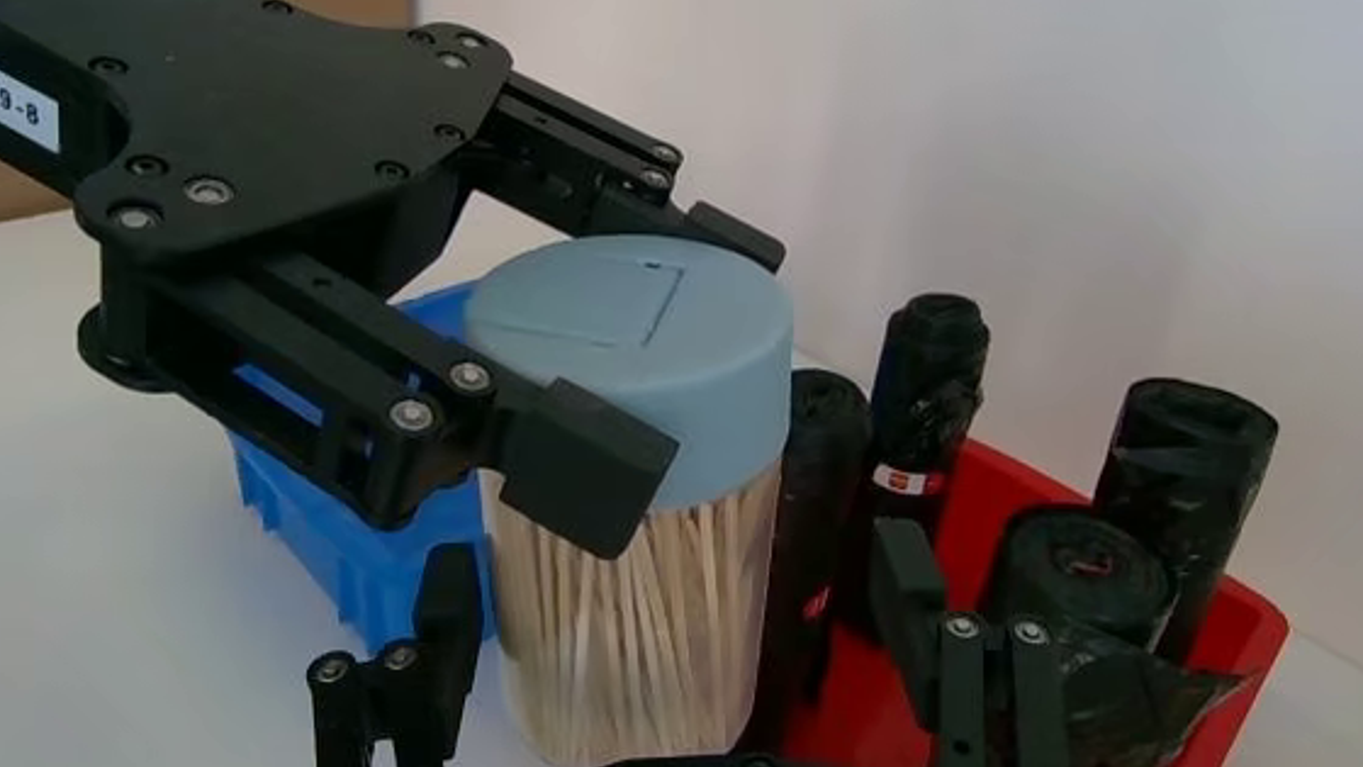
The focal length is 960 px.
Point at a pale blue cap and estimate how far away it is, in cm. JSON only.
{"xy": [670, 327], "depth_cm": 13.8}
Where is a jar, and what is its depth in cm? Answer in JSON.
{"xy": [626, 651], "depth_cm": 14.5}
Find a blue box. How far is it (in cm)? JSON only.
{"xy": [368, 566], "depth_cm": 35.9}
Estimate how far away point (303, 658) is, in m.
0.39
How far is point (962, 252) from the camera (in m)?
0.54
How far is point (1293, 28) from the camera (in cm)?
39.9
